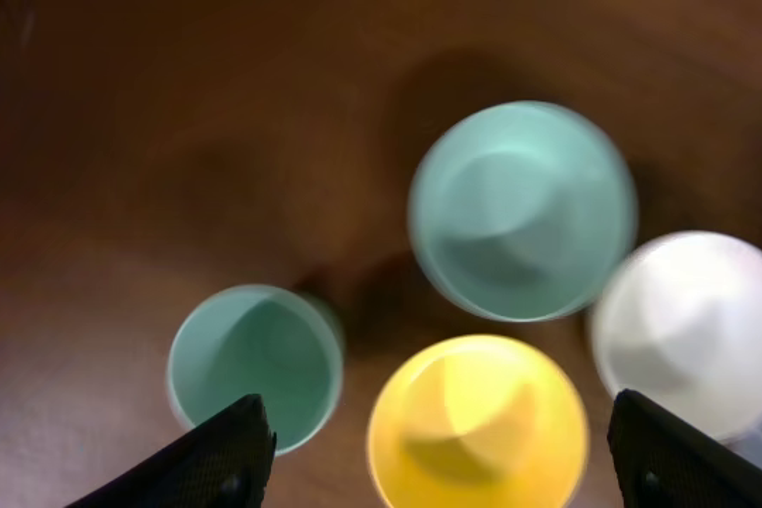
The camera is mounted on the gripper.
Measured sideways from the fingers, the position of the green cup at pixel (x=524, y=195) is 2.0 inches right.
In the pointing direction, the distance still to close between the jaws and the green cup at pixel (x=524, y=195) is 8.3 inches.
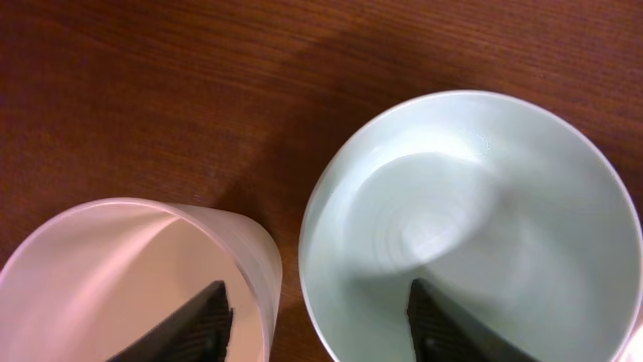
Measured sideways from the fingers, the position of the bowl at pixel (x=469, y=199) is 2.9 inches right.
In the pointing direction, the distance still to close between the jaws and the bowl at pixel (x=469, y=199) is 2.8 inches.
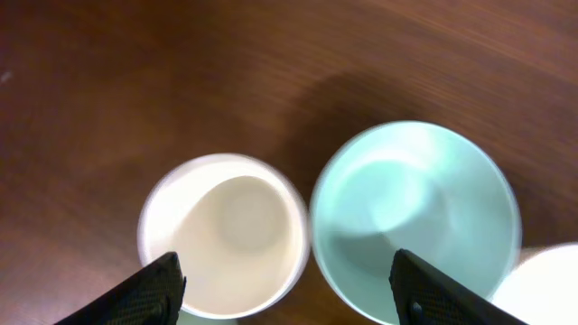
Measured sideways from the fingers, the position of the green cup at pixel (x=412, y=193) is 3.6 inches right.
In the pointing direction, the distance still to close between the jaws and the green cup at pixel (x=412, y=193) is 4.6 inches.
